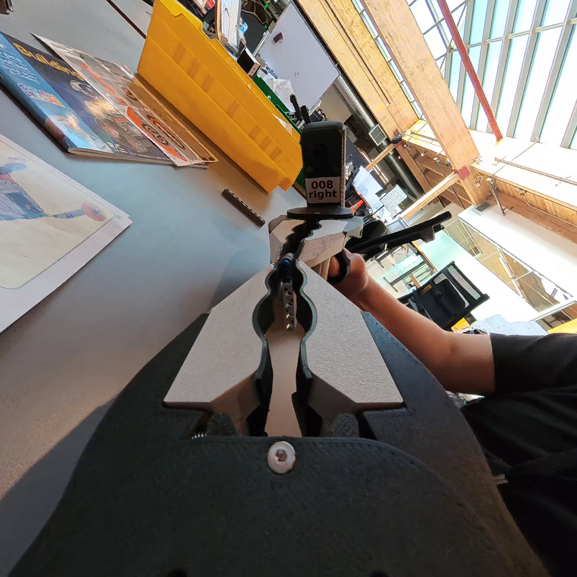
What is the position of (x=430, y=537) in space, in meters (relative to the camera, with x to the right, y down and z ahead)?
(0.024, 0.041, 0.040)

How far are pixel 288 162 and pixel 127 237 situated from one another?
1.139ft

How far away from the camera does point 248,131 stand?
16.09 inches

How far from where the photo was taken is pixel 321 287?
0.11m

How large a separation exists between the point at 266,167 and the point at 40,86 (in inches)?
12.00

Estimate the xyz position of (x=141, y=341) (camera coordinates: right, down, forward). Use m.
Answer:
(-0.083, 0.030, 0.137)

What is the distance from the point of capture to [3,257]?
11.1 centimetres

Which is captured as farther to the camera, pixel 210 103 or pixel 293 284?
pixel 210 103

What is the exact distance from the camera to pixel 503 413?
12.52 inches

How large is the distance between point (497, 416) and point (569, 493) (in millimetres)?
96

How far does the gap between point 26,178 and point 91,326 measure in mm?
102

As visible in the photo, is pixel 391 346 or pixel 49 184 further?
pixel 49 184

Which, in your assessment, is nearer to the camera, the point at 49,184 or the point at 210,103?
the point at 49,184

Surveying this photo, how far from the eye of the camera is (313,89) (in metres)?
3.17

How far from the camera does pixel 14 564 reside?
2.82 inches

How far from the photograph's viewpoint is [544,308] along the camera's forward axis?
447.7 centimetres

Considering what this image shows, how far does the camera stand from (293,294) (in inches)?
5.64
